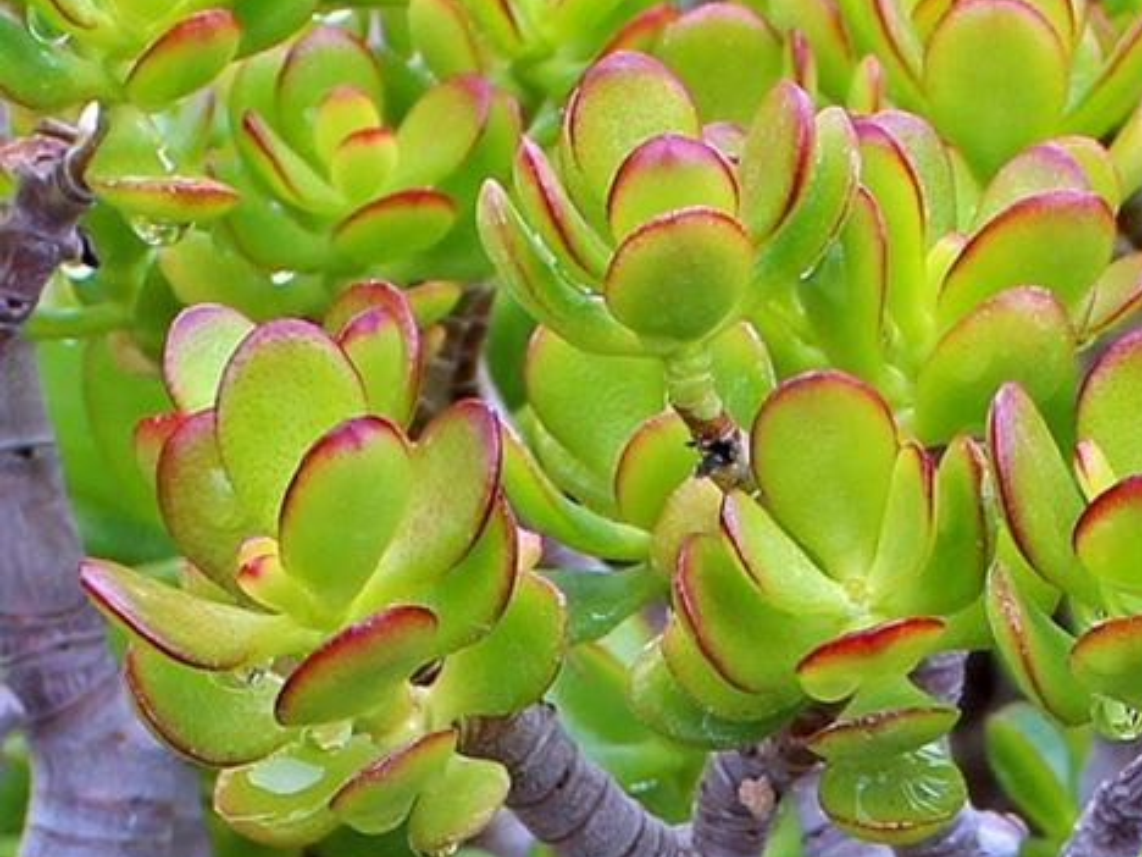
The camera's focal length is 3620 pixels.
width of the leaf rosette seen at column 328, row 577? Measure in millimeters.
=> 77 mm wide.
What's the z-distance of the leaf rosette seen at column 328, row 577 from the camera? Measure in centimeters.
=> 53.2 cm, roughly.
